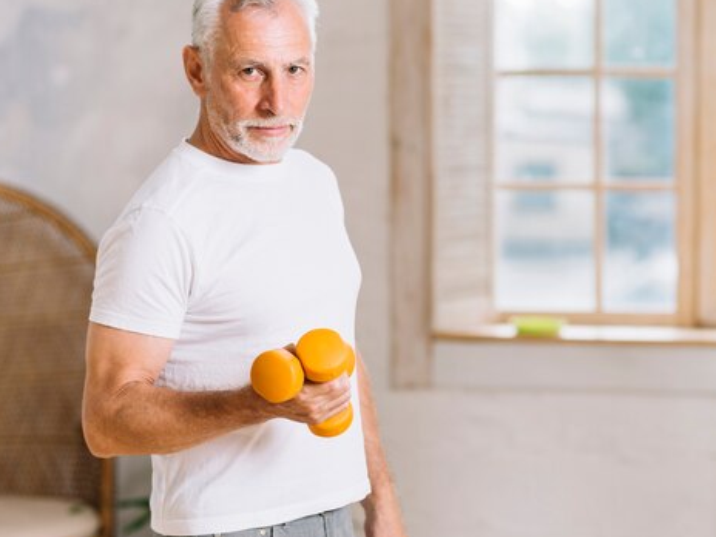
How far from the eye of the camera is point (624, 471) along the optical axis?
3626mm

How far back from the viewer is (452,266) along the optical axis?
3.78 metres

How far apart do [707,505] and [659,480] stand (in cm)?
14

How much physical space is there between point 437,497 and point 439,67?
3.83 ft

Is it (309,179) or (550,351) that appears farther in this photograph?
(550,351)

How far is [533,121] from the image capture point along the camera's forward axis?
391 cm

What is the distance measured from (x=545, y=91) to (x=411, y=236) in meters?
0.60

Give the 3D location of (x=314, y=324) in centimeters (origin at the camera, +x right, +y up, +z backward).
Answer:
(-6, -8, -192)

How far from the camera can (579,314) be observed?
3886mm

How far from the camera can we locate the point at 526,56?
3.88 meters

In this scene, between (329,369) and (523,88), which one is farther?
(523,88)

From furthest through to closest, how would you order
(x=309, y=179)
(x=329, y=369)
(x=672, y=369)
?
(x=672, y=369)
(x=309, y=179)
(x=329, y=369)

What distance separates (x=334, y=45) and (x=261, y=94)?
1.88m

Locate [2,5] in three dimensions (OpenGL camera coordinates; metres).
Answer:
(-1.01, 0.75, -3.91)

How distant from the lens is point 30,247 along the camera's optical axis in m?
3.91

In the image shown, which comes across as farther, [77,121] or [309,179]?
[77,121]

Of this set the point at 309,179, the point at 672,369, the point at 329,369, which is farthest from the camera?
the point at 672,369

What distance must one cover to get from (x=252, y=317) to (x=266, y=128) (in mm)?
258

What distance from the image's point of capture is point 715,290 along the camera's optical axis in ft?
12.4

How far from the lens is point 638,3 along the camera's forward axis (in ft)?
12.5

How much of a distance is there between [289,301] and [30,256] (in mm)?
2191

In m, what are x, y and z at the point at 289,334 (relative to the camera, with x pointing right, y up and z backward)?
(-0.09, -0.09, -1.89)

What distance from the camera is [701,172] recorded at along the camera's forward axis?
3804 mm
